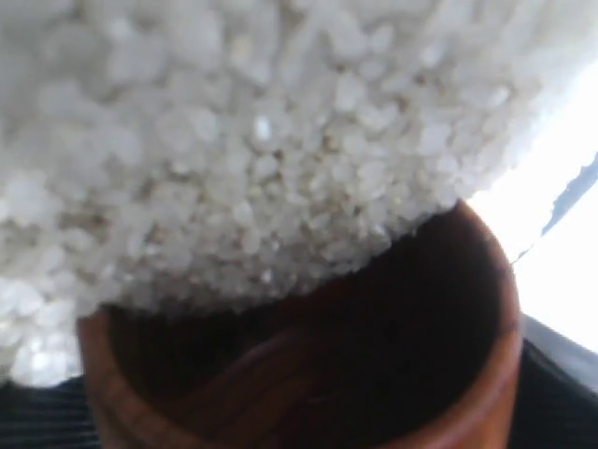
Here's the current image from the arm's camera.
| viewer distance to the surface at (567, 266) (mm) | 327 |
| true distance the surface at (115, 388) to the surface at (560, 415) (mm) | 69 |
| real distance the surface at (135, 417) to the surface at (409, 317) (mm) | 68 |
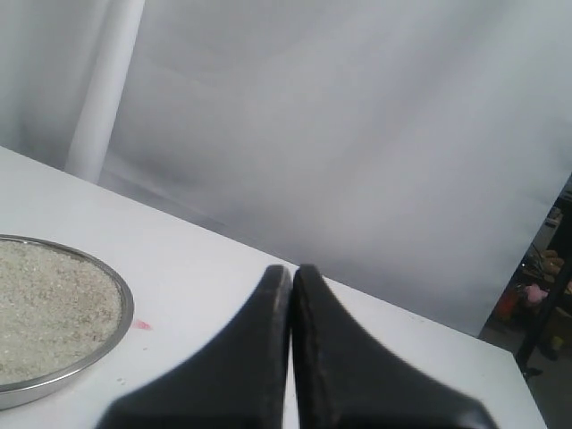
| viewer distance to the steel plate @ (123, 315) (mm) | 428 |
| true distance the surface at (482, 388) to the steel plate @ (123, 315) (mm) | 452 |
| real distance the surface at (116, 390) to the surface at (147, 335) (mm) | 81 |
